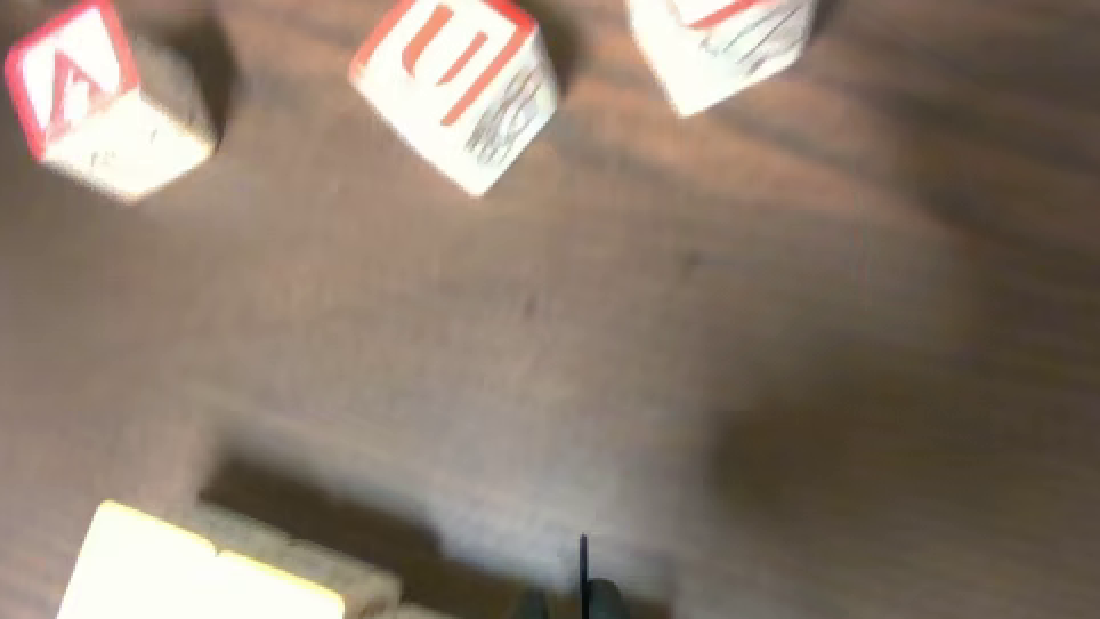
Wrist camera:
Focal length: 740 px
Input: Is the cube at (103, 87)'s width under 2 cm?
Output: no
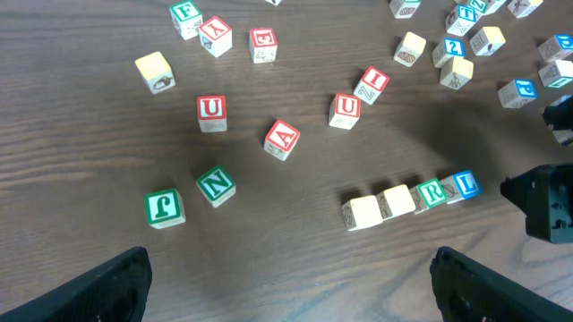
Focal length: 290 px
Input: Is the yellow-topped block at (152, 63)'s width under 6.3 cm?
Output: yes
